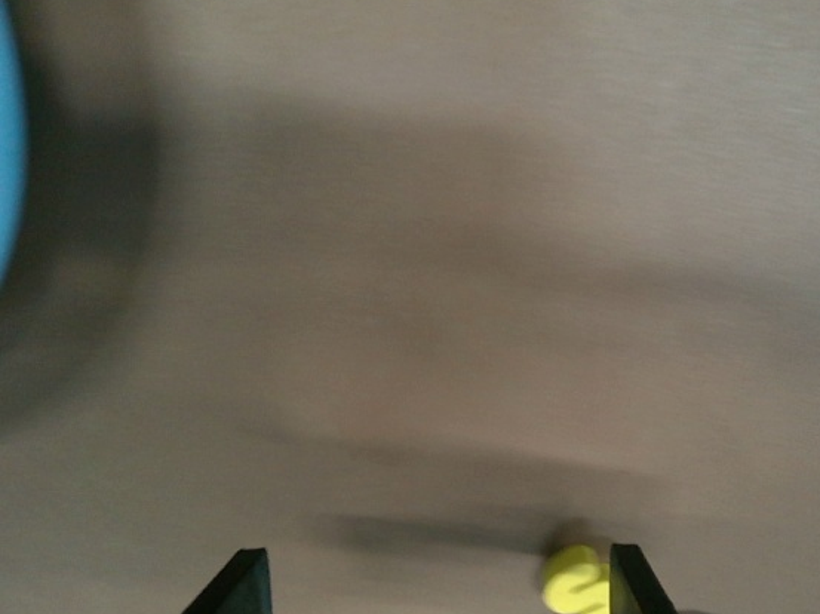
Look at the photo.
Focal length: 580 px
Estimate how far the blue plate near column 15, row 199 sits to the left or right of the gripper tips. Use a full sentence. The TCP must translate sideways to align with the blue plate near column 15, row 199, by 3.1 inches to the left.
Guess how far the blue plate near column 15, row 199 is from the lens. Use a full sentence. From the look of it, the blue plate near column 15, row 199 is 4.4 inches from the camera.
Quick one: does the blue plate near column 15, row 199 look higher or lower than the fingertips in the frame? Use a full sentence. In the frame, the blue plate near column 15, row 199 appears higher than the fingertips.
